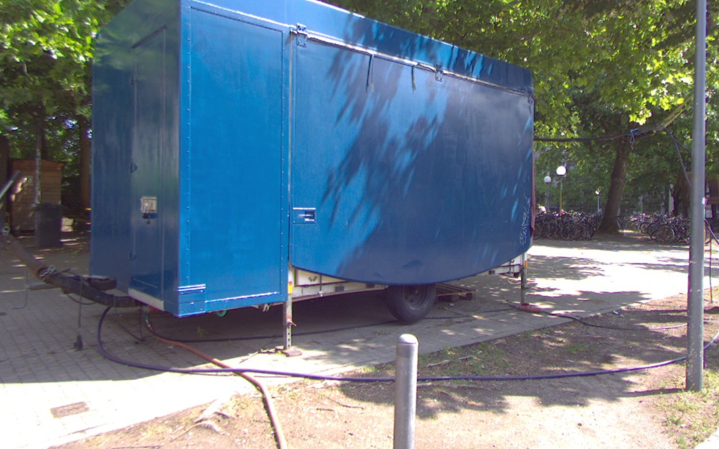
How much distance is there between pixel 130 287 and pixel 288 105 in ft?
6.88

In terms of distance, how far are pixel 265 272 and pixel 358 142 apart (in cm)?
147

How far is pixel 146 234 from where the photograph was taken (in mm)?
4619

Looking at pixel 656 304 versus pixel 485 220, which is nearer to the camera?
pixel 485 220

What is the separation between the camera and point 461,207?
6.02 metres

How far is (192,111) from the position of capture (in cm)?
408

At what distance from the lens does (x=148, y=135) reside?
4.56 metres

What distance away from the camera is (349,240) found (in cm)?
504

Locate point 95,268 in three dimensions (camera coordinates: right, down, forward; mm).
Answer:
(-2804, 451, 5907)

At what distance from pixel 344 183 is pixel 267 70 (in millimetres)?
1183

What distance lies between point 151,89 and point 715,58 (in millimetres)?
6736

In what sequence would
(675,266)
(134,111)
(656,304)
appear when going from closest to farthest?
(134,111) → (656,304) → (675,266)

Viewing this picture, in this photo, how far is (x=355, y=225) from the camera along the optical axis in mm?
5043

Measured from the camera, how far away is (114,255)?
5.37 metres

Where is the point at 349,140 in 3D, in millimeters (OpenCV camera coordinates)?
(-86, -750, 5009)

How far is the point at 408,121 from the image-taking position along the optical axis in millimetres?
5455

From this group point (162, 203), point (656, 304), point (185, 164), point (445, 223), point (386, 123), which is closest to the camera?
point (185, 164)

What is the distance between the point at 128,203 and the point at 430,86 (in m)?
3.15

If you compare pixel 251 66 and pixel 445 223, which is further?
pixel 445 223

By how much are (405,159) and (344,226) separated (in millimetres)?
984

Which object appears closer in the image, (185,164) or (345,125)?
(185,164)

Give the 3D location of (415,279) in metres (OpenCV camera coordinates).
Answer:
(0.57, 0.54, 5.58)

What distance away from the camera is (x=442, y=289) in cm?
726
